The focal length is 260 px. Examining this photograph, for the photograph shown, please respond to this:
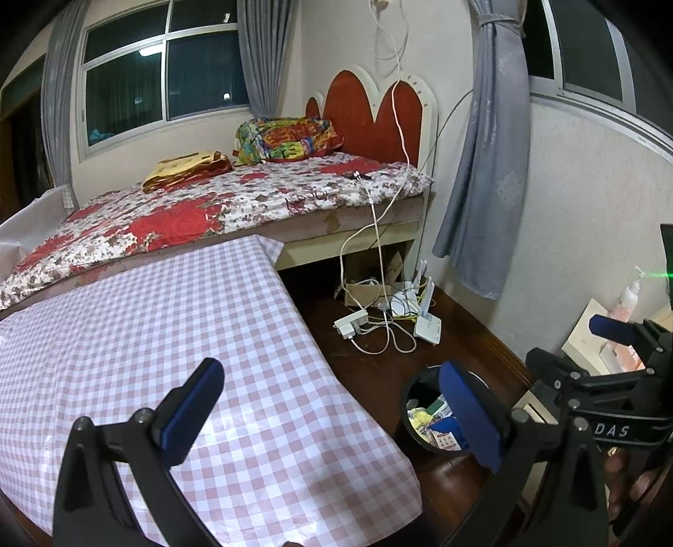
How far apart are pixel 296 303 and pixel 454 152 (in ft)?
3.042

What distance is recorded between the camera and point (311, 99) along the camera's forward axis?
1659 millimetres

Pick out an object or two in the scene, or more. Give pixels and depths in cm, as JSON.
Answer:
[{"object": "pink checked cloth", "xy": [168, 337], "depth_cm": 39.4}, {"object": "floral cover", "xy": [209, 210], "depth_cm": 69.2}]

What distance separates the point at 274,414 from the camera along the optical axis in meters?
0.289

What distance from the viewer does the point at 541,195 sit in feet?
1.802

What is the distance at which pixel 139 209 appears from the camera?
0.784m

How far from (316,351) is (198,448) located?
222 millimetres

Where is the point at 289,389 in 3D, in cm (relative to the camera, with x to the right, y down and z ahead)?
(-5.2, 13.7, 31.9)

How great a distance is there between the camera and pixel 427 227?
1081 millimetres

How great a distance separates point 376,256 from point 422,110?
72.5 centimetres

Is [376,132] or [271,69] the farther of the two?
[271,69]

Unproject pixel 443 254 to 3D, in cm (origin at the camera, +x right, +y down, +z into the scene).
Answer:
(40.3, -11.2, 83.6)

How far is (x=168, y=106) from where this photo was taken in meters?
1.481

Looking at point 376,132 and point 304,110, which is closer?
point 376,132

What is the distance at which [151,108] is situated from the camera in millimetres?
1417

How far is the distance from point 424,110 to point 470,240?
0.587 m

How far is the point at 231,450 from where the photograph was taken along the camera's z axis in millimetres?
246
